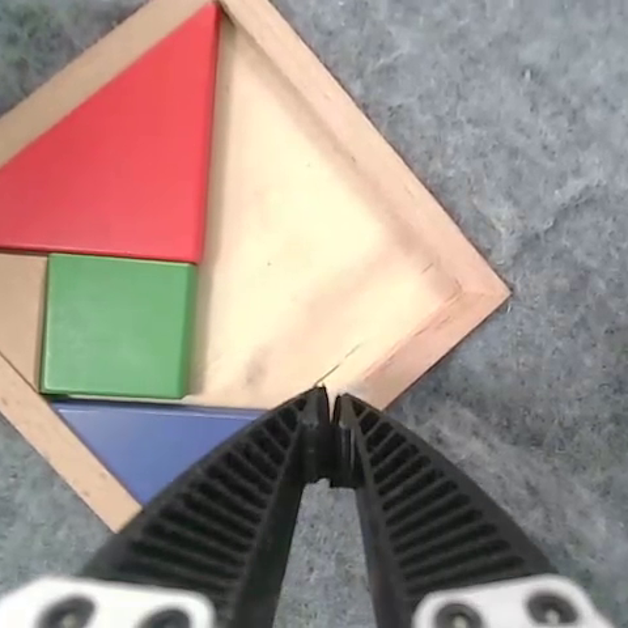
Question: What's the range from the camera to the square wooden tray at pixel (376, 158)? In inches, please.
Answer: 6.6in

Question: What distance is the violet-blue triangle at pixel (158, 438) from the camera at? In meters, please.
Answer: 0.159m

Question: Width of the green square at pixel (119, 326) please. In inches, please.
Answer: 1.5in

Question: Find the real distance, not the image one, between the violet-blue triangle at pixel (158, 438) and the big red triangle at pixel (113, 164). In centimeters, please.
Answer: 7.4cm

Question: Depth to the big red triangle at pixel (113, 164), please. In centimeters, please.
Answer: 15.8cm

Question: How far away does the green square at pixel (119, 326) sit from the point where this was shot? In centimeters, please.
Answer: 15.6cm

